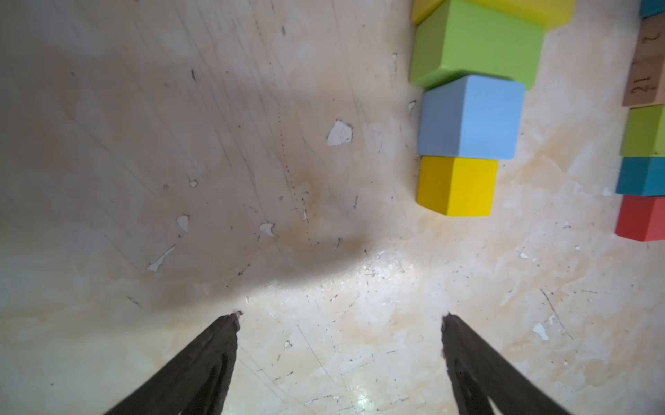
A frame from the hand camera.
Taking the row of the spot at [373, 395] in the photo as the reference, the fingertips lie above it.
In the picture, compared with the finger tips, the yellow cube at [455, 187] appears higher.
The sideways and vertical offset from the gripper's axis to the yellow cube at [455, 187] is 54 mm to the right and 45 mm up.
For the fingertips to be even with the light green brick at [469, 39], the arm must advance 46 mm.
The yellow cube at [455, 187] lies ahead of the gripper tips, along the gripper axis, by 32 mm.
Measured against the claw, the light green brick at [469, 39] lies right.
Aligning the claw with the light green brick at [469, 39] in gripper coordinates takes 54 mm to the right and 99 mm up.
